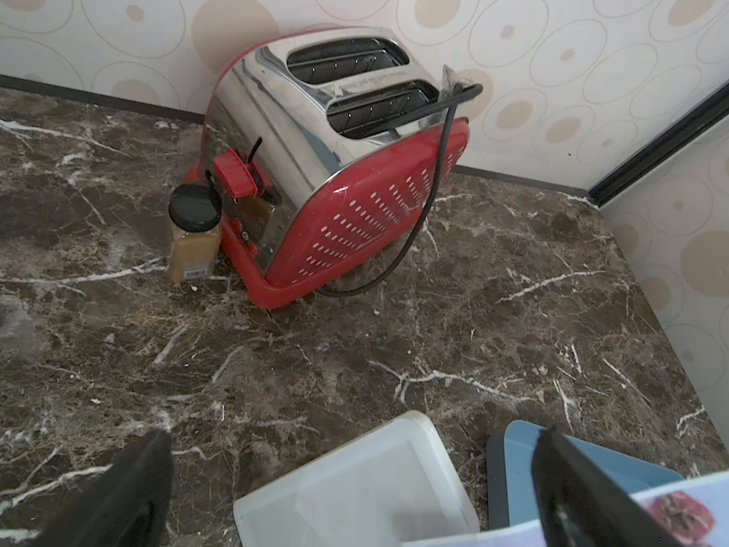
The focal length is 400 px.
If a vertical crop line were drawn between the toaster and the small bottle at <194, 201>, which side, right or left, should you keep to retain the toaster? Right.
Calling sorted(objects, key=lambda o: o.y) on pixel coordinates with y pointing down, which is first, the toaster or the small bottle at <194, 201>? The toaster.
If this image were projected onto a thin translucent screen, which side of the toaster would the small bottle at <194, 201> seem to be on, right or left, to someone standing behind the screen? Right.
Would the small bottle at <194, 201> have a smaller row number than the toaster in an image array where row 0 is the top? No.
